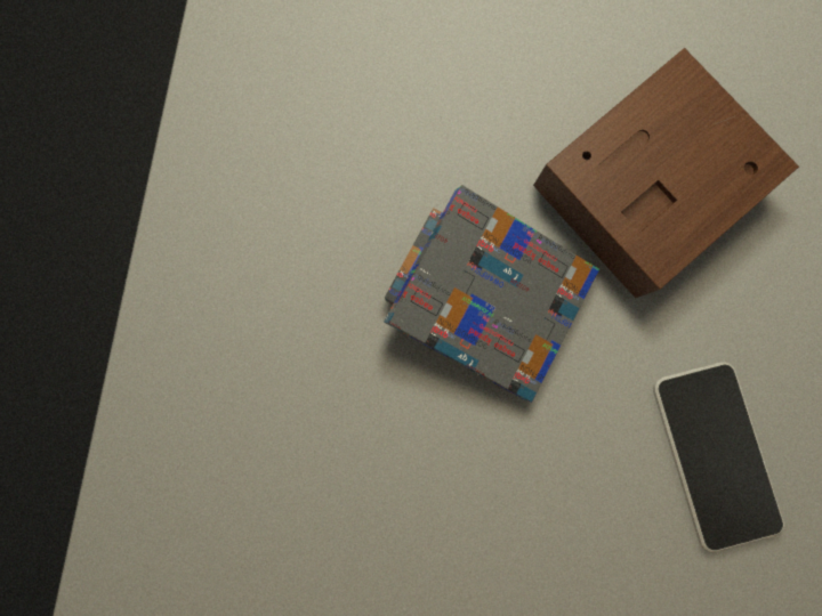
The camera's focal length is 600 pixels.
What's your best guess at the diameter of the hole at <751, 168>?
0.4 inches.
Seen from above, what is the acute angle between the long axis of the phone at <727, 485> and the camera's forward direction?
12°.
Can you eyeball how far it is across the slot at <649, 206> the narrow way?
0.9 inches.
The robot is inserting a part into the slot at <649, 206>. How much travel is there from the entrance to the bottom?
0.3 inches.
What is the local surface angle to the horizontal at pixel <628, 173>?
0°.
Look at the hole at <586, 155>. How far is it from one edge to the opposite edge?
0.3 inches.
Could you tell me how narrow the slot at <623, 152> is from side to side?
0.4 inches.
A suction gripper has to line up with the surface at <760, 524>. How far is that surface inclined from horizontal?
0°.
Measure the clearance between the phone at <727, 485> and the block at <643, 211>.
2.7 inches.
